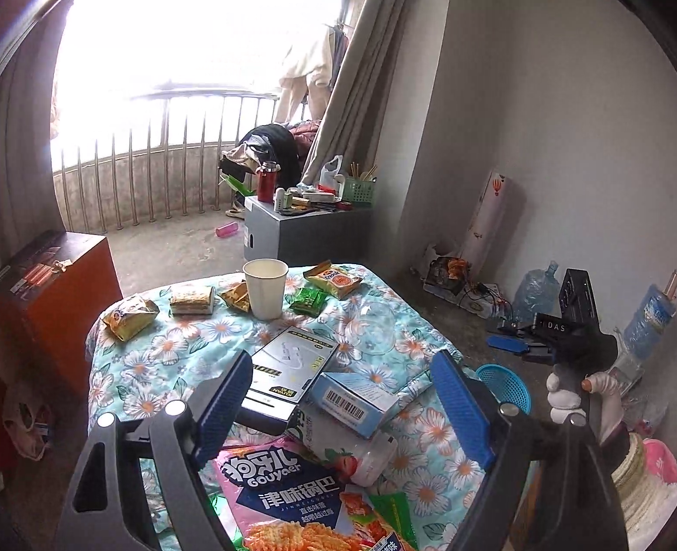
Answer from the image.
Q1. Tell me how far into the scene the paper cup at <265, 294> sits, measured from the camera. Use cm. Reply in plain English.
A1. The distance from the camera to the paper cup at <265, 294> comes out to 40.0 cm.

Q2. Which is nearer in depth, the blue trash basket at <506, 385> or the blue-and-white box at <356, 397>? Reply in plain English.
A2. Of the blue trash basket at <506, 385> and the blue-and-white box at <356, 397>, the shallower in depth is the blue-and-white box.

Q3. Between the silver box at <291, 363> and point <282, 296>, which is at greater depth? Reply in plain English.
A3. Comparing how far the silver box at <291, 363> and point <282, 296> are from the camera, the farther is point <282, 296>.

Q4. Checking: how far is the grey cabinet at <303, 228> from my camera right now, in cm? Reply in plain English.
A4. From the viewpoint of this photo, the grey cabinet at <303, 228> is 113.8 cm away.

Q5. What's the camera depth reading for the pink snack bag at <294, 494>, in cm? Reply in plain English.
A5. The pink snack bag at <294, 494> is at a depth of 18.5 cm.

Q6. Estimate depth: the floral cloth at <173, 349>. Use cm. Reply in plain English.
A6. Seen from the camera, the floral cloth at <173, 349> lies at a depth of 32.5 cm.

